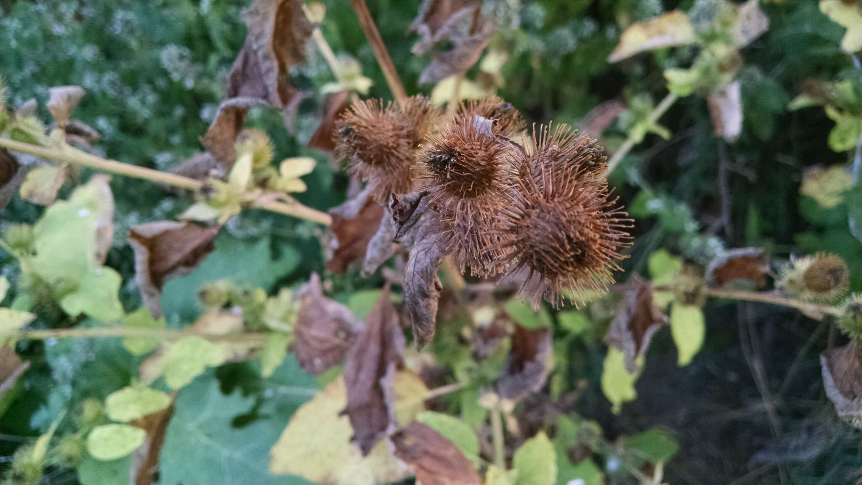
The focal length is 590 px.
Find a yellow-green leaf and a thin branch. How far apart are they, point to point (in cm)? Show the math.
Yellow-green leaf: pixel (654, 35), depth ≈ 19.1 cm
Thin branch: pixel (631, 139), depth ≈ 20.7 cm
Gap in the image plane ≈ 3.0 cm
Depth gap = 20.7 − 19.1 = 1.6 cm
Distance = √(gap in the image plane² + depth gap²) = √(3.0² + 1.6²) = 3.4 cm
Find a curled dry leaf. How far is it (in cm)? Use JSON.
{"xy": [373, 374], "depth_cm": 17.3}
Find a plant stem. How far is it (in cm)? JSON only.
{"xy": [127, 332], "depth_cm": 18.0}
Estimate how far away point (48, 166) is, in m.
0.159
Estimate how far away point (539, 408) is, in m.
0.235
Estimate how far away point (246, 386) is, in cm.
22.3
